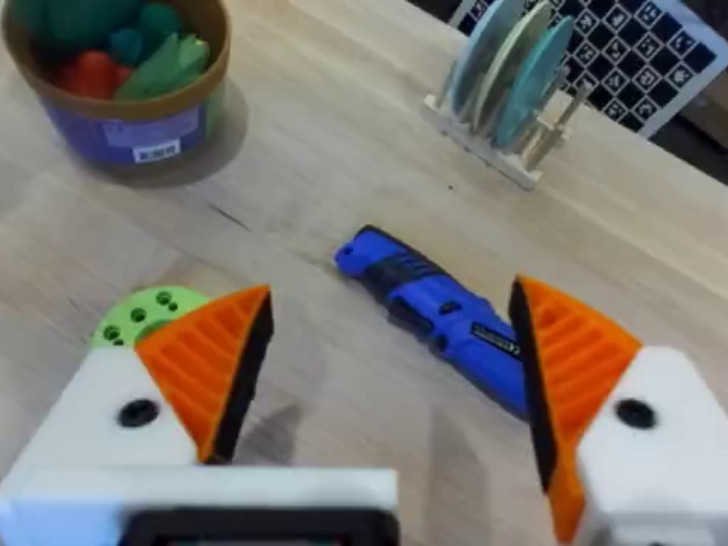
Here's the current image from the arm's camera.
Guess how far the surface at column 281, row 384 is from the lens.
Close to 0.386 m.
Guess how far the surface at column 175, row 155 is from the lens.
Close to 0.409 m.
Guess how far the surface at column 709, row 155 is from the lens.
Close to 1.742 m.
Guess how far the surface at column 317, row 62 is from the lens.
Close to 0.514 m.
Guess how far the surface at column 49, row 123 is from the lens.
Close to 0.429 m.
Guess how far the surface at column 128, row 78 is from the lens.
Close to 0.368 m.
